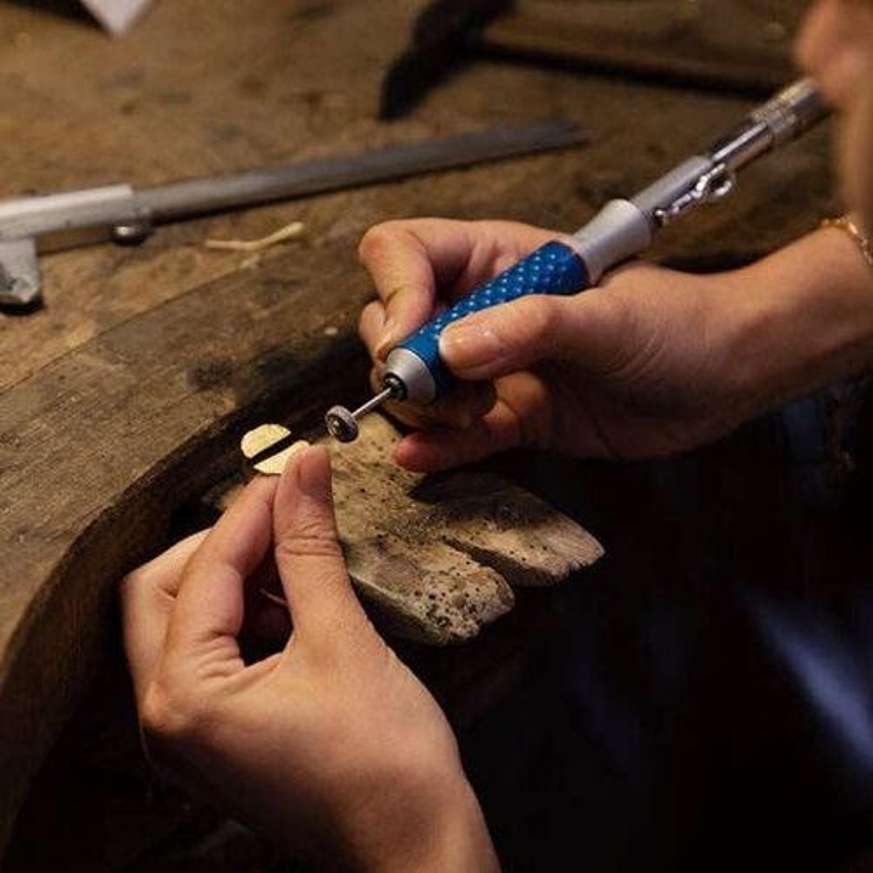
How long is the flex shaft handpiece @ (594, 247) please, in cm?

19.2cm

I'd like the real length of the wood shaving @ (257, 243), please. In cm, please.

3.5cm

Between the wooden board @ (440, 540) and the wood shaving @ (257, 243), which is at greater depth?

the wood shaving

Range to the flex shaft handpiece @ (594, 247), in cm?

63.8cm

